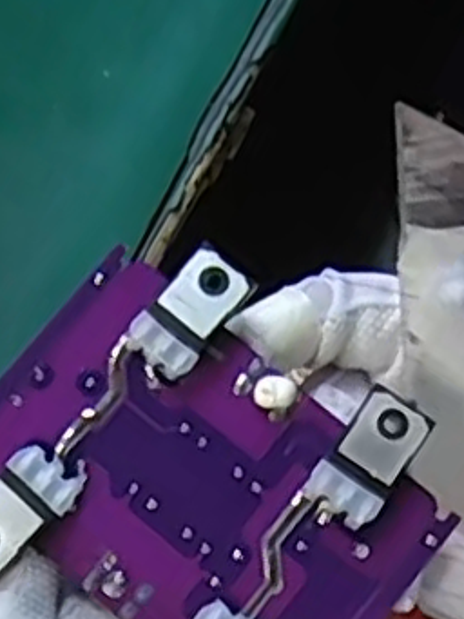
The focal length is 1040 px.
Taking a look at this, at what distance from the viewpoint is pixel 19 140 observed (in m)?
0.793

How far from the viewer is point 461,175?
0.218 meters

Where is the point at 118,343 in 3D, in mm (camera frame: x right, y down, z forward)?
(-25, 8, 231)

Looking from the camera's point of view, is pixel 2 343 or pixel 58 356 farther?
pixel 2 343

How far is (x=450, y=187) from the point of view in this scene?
221 millimetres

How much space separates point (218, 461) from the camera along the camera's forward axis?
0.227 metres

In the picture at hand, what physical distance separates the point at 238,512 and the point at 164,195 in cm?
56.2

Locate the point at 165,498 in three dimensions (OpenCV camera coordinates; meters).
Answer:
(-0.015, 0.041, 0.225)

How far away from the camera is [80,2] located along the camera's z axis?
2.749 feet

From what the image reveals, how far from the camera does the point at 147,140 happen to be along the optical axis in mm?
792

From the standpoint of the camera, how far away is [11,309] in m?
0.735

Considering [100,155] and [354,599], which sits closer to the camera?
[354,599]

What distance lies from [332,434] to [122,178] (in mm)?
569

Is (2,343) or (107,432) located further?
(2,343)

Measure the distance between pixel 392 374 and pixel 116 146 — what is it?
1.873 feet

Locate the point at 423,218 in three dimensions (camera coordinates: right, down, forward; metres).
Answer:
(0.040, -0.019, 0.226)

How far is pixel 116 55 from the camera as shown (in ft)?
2.698

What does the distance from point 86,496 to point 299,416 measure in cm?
5.1

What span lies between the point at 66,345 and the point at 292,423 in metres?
0.054

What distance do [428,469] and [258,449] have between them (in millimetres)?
52

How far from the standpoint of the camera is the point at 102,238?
0.754m
